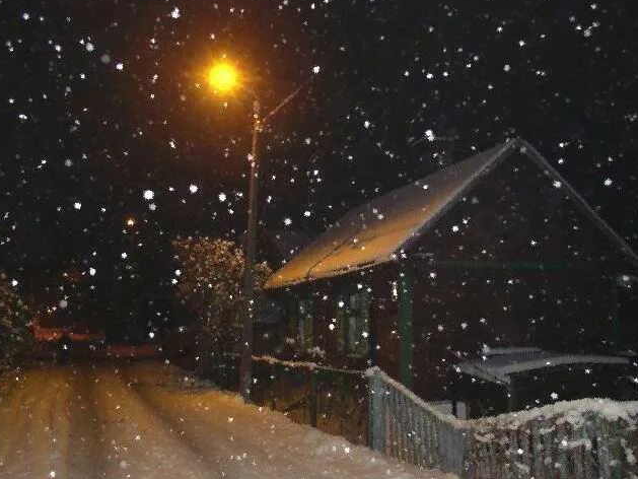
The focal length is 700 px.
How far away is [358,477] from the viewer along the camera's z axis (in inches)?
371

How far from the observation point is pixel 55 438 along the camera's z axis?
12387mm

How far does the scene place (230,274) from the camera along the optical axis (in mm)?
25393

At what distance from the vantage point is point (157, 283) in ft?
186

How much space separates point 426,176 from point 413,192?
8.01 feet

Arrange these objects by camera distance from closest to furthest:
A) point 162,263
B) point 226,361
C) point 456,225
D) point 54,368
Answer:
1. point 456,225
2. point 226,361
3. point 54,368
4. point 162,263

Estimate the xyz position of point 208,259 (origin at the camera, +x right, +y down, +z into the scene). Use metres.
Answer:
(-4.02, 0.72, 25.48)

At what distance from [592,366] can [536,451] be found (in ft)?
24.7

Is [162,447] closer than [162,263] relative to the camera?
Yes

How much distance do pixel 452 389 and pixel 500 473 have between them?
323 inches

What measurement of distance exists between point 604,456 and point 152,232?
47.8 meters

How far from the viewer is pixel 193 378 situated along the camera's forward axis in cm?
2742

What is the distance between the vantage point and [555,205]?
18921mm

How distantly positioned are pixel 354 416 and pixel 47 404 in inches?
375

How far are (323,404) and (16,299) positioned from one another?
40.6ft

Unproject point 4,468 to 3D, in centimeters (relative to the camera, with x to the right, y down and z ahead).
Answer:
(-447, 325, 991)

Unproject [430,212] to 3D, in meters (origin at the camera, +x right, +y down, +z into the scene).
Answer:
(2.83, -0.68, 17.88)

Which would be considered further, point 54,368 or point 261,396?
point 54,368

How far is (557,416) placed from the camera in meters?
7.21

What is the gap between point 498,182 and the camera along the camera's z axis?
1865cm

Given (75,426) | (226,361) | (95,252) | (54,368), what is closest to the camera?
(75,426)

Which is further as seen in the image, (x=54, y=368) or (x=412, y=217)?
(x=54, y=368)

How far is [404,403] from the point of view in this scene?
10.5 m
